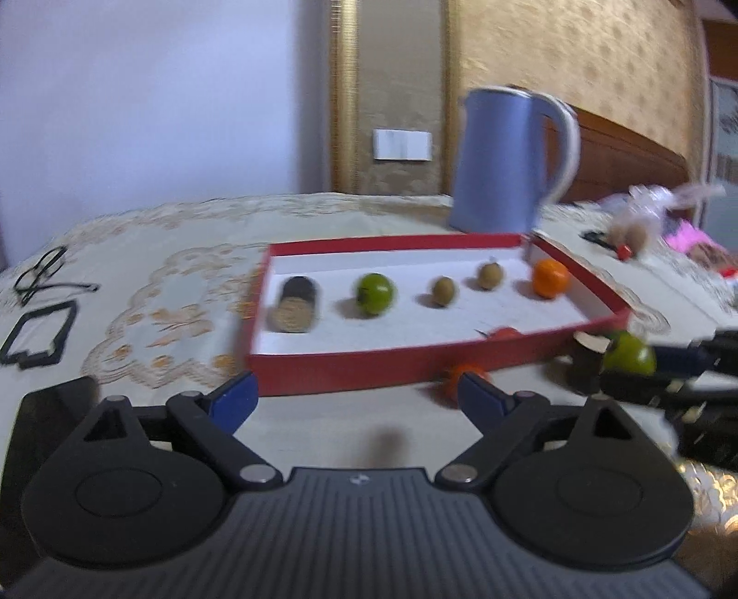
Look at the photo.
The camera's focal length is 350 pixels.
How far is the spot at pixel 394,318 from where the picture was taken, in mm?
around 289 millimetres
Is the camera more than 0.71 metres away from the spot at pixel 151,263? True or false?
false
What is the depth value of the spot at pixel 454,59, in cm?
around 85.8 centimetres
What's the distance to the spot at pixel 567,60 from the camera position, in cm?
around 99.3 centimetres
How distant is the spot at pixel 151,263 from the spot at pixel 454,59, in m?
around 1.001 metres
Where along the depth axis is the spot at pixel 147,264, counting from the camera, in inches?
around 15.6 inches
